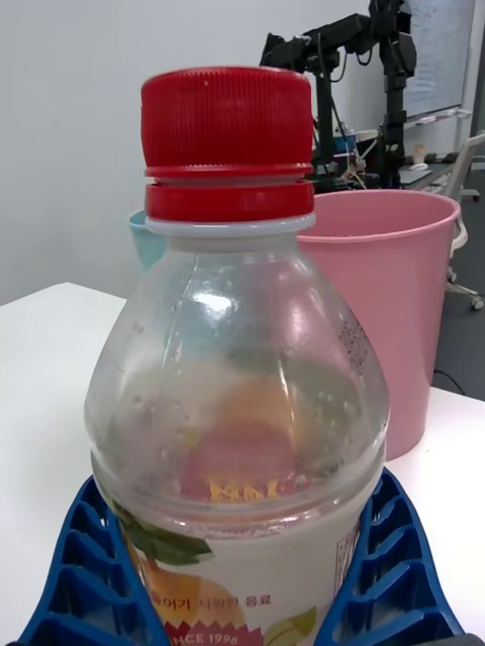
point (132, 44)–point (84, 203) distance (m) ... 0.6
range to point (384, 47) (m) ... 0.7
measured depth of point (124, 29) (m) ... 1.4
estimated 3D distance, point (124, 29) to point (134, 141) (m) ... 0.4
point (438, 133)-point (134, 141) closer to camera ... point (134, 141)
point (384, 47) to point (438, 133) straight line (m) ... 3.6
